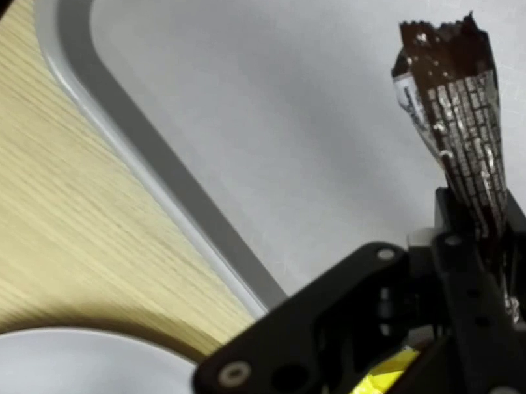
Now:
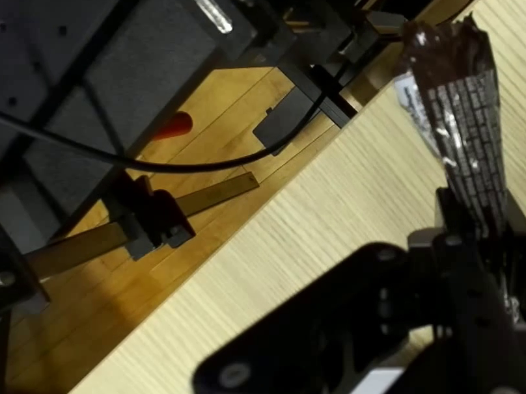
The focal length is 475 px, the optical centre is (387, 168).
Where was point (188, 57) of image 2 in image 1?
out of view
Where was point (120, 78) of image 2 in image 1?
out of view
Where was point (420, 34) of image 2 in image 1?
moved
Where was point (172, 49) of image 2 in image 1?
out of view
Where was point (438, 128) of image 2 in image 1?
moved
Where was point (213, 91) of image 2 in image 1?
out of view
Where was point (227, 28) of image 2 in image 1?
out of view
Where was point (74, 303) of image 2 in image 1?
out of view
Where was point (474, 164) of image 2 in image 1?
moved
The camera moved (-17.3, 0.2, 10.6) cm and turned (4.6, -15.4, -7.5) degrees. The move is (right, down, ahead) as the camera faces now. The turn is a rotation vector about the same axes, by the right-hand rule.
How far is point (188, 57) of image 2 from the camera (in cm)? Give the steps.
Same point in image 1: out of view, so can't triangulate
Depth by eye ≈ 22.7 cm
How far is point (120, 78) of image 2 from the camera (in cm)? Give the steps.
Same point in image 1: out of view, so can't triangulate
Depth by eye ≈ 23.8 cm
